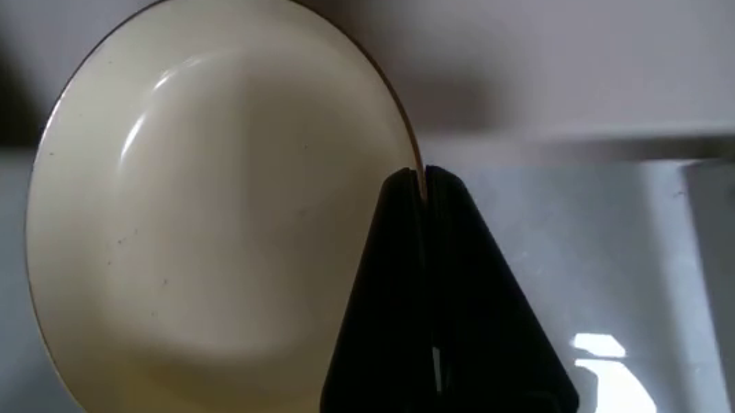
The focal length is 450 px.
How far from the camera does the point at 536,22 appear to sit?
1.419ft

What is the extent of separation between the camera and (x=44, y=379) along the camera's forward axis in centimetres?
69.0

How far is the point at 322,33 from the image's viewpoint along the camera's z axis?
15.4 cm

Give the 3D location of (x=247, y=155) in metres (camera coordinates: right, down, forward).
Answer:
(-0.048, -0.021, 0.182)

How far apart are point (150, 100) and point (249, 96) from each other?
4.3cm

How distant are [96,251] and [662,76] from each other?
463mm

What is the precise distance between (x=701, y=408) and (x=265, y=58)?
0.635 metres

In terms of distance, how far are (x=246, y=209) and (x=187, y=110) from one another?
0.047 m

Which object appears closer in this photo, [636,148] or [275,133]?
[275,133]

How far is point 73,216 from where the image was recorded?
180 mm

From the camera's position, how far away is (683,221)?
0.516m

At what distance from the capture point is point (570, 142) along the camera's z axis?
17.32 inches

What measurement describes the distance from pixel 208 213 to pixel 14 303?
2.070 feet

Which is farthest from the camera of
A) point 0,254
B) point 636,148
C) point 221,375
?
point 0,254

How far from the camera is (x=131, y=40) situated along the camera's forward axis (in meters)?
0.168

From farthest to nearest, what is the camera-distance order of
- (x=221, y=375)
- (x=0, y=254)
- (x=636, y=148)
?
(x=0, y=254), (x=636, y=148), (x=221, y=375)

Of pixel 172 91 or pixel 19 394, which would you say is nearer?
pixel 172 91

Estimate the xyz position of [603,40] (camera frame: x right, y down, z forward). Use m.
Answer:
(0.228, -0.160, 0.415)

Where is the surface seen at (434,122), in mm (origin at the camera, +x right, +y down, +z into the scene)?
(72, -90, 476)

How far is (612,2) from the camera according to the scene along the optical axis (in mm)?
406

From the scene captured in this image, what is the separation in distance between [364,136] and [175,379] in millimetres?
115

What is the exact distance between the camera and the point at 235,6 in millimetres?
159

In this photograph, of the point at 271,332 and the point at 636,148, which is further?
the point at 636,148
